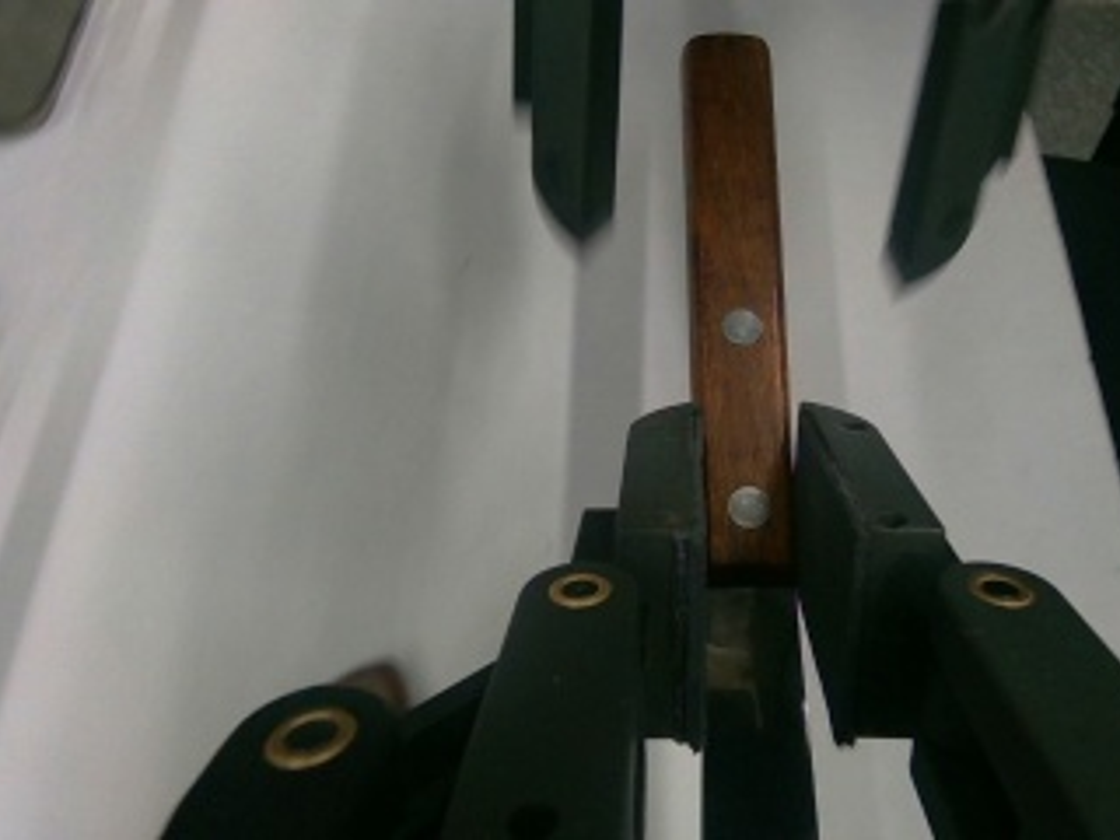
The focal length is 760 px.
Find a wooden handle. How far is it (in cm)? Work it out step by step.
Pixel: (736, 334)
Opposite edges: (696, 312), (783, 307)
Size in the image = √((783 - 696)² + (312 - 307)²) = 87 px
Real size ≈ 1.1 cm
Distance = focal length · real size / size in the image = 760 · 1.1 / 87 = 9.6 cm
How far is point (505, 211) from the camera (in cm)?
19.2
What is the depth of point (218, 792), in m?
0.052
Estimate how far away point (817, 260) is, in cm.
19.1
